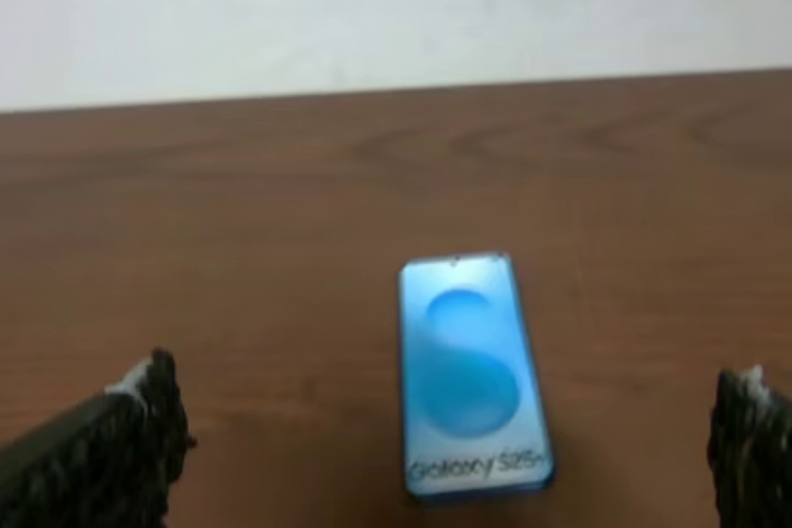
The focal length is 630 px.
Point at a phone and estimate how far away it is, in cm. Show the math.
Position in the image: (472, 408)
Opposite edges: (403, 382), (534, 367)
Span in pixels = √((534 - 403)² + (382 - 367)²) = 132 px
Physical span ≈ 7.3 cm
Distance from the camera = focal length · physical span / span in pixels = 630 · 7.3 / 132 = 34.8 cm
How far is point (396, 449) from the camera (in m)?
0.33
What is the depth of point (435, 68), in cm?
60.5
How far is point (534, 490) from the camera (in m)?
0.31
